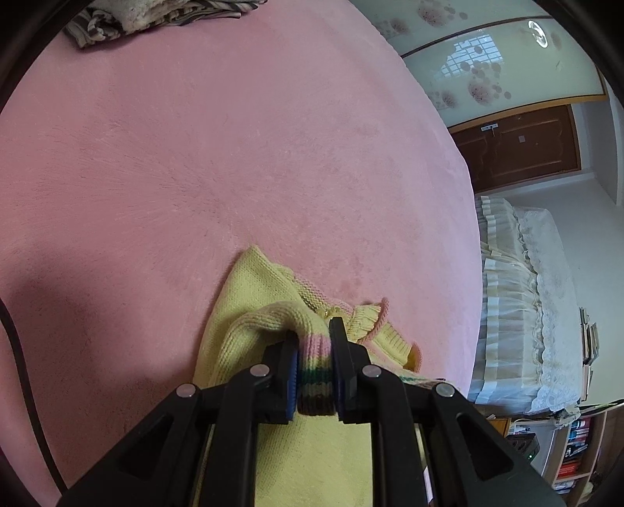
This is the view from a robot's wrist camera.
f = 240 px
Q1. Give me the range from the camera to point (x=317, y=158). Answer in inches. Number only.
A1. 8

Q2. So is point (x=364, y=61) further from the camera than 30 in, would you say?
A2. no

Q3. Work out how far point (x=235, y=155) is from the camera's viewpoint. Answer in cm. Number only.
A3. 14

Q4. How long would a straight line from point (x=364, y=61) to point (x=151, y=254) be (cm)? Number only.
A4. 54

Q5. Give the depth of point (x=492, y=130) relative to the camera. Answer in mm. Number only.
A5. 1695

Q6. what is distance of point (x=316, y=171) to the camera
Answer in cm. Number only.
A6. 19

